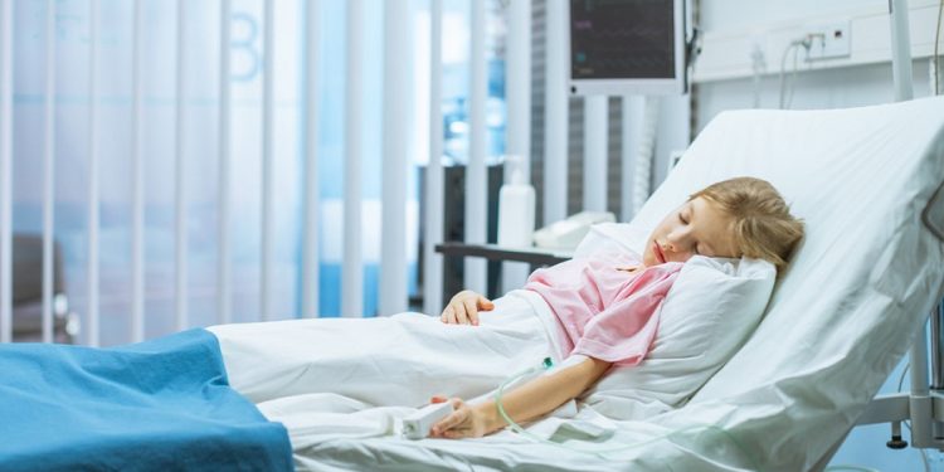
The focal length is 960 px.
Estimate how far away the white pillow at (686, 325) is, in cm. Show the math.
Edges: (580, 407), (774, 266)
Real size: about 35.4 cm
Size in the image = sqrt((774 - 580)^2 + (407 - 266)^2) = 240 px
Depth = focal length * real size / size in the image = 960 * 35.4 / 240 = 141.6 cm
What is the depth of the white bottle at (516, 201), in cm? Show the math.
Edges: (519, 155), (515, 247)
Real size: about 24.0 cm
Size in the image = sqrt((519 - 515)^2 + (247 - 155)^2) = 92 px
Depth = focal length * real size / size in the image = 960 * 24.0 / 92 = 250.4 cm
